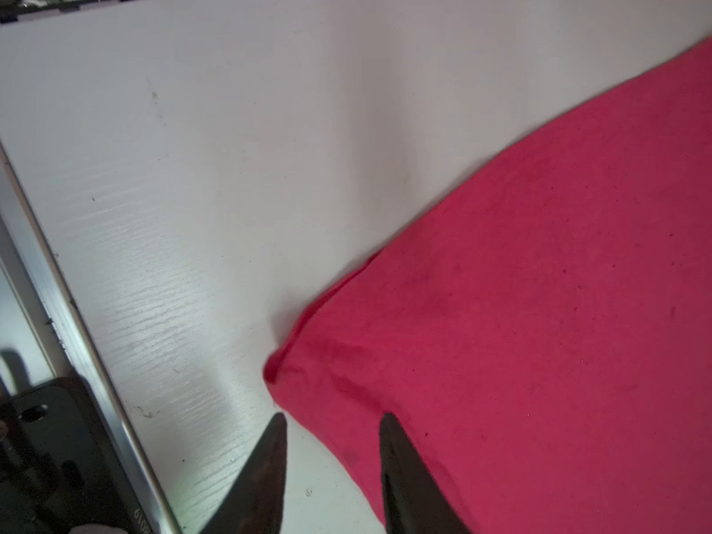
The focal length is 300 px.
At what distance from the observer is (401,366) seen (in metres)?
0.209

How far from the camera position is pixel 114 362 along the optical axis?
15.0 cm

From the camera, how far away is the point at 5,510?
0.129 m

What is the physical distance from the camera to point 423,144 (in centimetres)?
20.5

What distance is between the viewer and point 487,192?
0.224m

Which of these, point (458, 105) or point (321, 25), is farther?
point (458, 105)

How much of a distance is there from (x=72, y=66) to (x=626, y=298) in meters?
0.418

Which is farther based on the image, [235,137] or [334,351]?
[334,351]

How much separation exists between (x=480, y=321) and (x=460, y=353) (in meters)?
0.027

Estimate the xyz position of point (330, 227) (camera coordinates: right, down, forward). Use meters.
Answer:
(-0.017, -0.023, 0.186)

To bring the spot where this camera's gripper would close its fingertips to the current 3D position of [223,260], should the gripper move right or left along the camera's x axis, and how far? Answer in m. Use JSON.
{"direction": "left", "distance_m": 0.068}

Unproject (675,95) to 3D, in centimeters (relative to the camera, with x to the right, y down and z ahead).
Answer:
(28.1, -14.2, 28.6)

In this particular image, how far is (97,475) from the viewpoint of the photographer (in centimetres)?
14.4

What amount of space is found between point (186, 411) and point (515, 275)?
240 mm

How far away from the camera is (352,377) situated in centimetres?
19.7

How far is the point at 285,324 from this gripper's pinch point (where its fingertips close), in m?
0.094

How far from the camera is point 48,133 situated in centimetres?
13.5

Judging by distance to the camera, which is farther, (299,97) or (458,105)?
(458,105)

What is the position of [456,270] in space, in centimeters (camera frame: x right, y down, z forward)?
(7.0, 0.2, 21.9)

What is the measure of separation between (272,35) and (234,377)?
0.187 meters

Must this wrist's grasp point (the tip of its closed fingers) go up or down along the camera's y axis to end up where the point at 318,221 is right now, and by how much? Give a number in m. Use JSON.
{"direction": "up", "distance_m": 0.076}

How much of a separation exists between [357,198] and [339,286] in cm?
5.3

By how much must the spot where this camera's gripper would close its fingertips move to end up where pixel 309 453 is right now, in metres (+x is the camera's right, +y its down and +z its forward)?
(-0.022, 0.061, 0.096)

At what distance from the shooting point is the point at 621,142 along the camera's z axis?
0.267 meters

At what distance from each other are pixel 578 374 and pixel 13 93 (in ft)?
1.336
